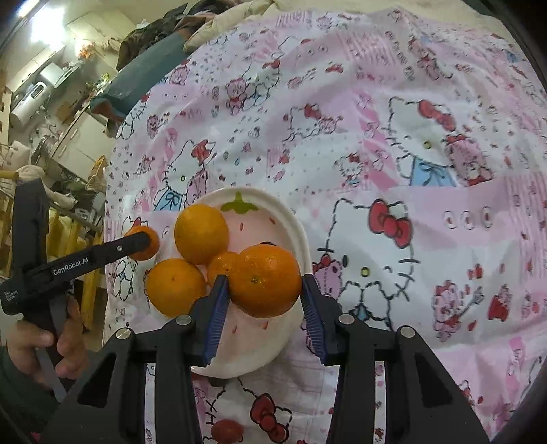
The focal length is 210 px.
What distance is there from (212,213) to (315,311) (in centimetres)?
15.2

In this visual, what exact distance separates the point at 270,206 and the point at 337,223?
6.5cm

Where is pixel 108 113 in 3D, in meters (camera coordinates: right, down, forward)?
(-0.360, -0.262, 0.332)

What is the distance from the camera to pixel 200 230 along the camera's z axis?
197 millimetres

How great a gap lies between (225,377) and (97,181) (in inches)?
84.32

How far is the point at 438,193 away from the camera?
0.458 feet

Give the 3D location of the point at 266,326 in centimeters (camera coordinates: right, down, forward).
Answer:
(0.1, 8.9, 17.4)

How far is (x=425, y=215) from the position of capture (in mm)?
140

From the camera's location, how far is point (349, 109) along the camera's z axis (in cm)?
22.4

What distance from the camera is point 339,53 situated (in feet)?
0.77

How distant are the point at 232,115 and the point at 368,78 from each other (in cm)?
22.4

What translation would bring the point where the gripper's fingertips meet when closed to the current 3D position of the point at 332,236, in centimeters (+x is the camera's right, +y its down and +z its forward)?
(5.7, -2.8, 4.6)

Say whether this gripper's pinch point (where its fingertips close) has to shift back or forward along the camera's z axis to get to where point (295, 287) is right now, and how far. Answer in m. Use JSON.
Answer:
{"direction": "back", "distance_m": 0.023}

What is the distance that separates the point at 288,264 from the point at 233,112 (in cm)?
30.7

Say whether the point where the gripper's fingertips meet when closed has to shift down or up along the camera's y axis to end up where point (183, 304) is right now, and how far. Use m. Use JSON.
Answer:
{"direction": "down", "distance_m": 0.039}

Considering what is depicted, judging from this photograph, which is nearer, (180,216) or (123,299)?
(180,216)

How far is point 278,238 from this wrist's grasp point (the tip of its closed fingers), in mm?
73

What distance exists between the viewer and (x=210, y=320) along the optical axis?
77 millimetres

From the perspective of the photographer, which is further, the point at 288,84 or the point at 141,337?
the point at 288,84

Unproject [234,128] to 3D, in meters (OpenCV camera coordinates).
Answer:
(-0.045, -0.145, 0.286)

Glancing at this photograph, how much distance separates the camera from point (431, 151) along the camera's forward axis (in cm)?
15.4

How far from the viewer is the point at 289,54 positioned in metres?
0.28

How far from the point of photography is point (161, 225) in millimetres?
276

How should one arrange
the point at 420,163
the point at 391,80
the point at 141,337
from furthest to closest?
1. the point at 391,80
2. the point at 420,163
3. the point at 141,337

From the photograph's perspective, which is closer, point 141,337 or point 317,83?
point 141,337

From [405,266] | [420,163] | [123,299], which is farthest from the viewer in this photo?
[123,299]

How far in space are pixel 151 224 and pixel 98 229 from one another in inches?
53.10
